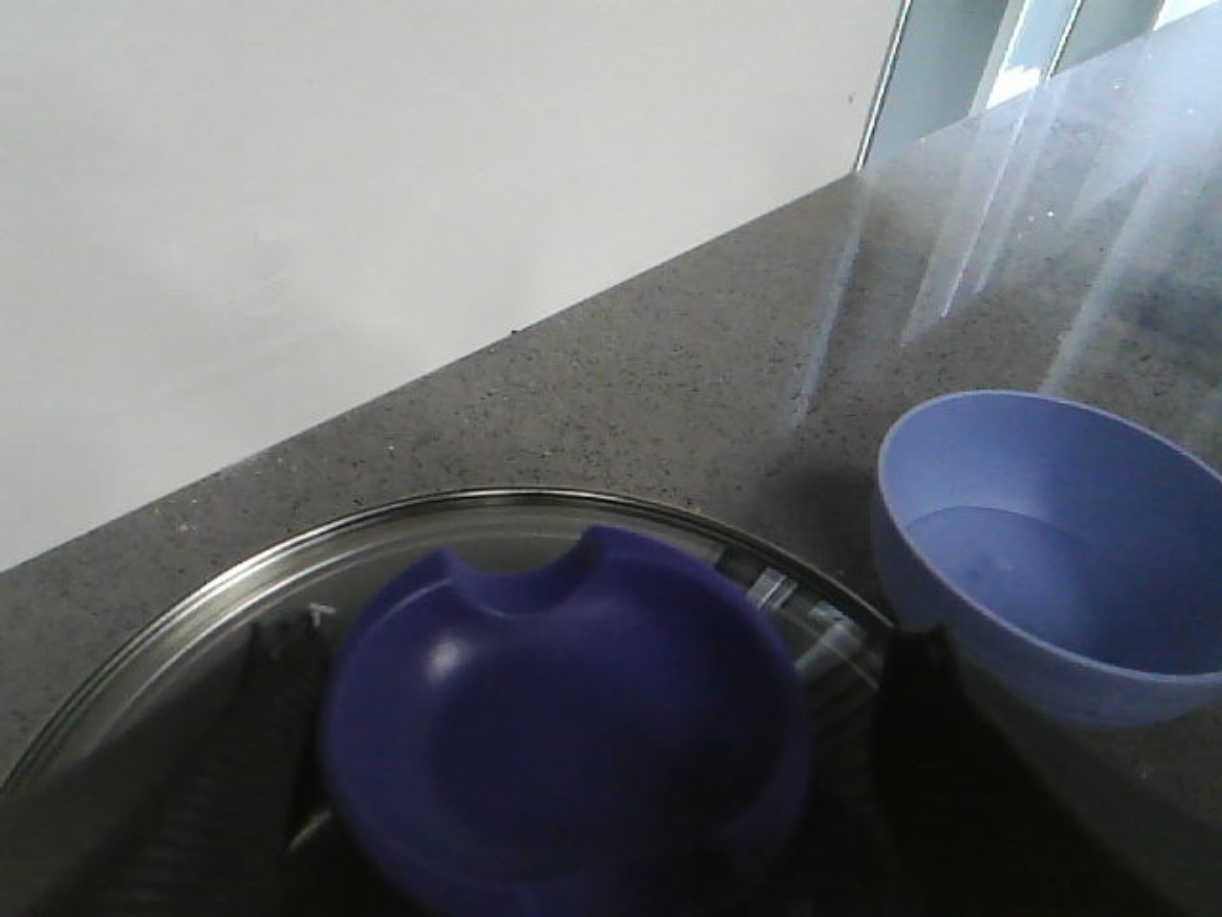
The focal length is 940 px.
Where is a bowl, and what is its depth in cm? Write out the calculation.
Location: (569, 736)
Endpoints: (321, 722), (804, 722)
Size in the image = 804 − 321 = 483 px
Actual size ≈ 5.9 cm
Distance = focal length × actual size ÷ size in the image = 940 × 5.9 ÷ 483 = 11.5 cm
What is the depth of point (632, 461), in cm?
43.7
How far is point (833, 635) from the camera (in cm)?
18.5
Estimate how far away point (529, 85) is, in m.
0.427
